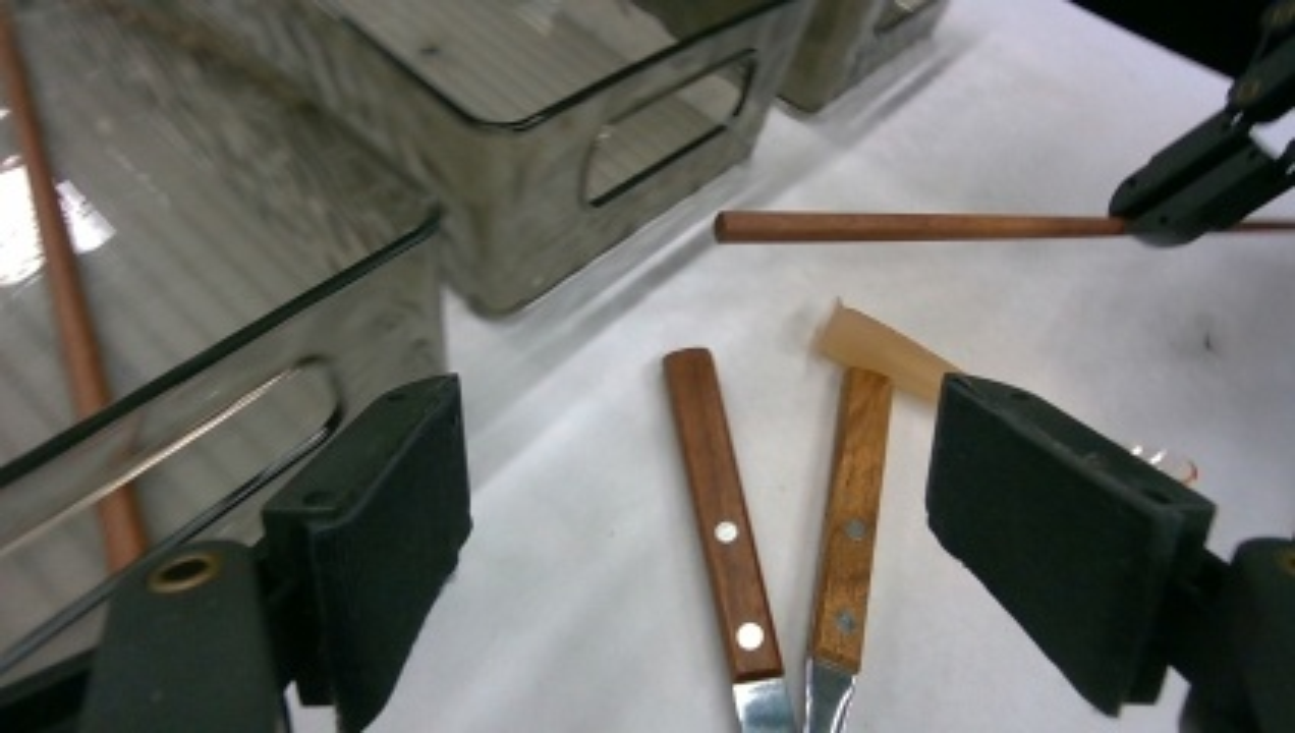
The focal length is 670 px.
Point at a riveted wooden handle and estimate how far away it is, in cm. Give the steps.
Position in the image: (725, 532)
Edges: (685, 353), (758, 677)
Size in pixels = √((758 - 685)² + (677 - 353)²) = 332 px
Physical size ≈ 9.5 cm
Depth = focal length · physical size / size in pixels = 670 · 9.5 / 332 = 19.2 cm
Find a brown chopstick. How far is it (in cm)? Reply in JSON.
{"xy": [120, 508], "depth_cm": 15.7}
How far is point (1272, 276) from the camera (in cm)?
31.5
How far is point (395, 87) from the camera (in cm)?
16.7
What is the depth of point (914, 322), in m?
0.253
